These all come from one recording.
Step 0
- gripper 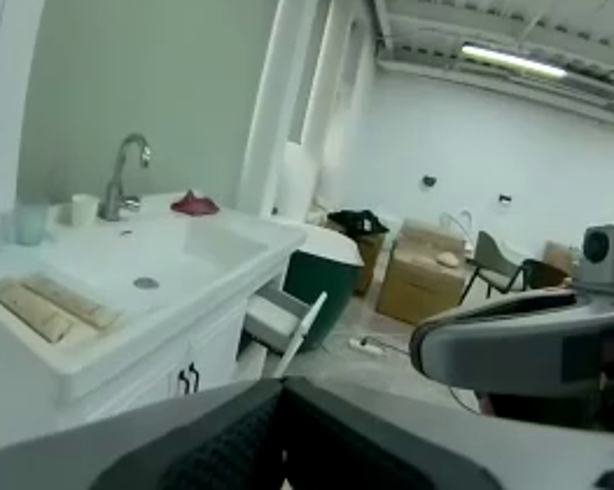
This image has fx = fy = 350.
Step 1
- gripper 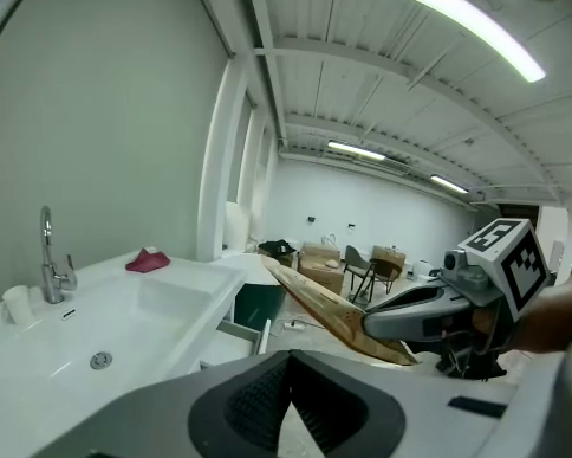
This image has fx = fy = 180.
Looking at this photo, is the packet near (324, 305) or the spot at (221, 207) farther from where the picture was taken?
The spot at (221, 207).
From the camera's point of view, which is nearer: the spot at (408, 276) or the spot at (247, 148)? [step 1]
The spot at (247, 148).
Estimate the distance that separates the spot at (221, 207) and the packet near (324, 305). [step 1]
Roughly 1.64 m.
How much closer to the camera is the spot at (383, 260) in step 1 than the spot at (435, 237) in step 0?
0.42 m.
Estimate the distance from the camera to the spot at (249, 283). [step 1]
Roughly 0.91 m.
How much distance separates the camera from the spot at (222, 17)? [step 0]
Roughly 1.44 m.
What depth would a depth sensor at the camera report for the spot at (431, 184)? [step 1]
Roughly 4.34 m.
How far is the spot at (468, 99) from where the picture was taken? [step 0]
Roughly 4.36 m.
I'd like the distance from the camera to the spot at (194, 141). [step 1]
Roughly 1.31 m.
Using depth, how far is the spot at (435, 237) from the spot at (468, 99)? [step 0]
Roughly 2.59 m.
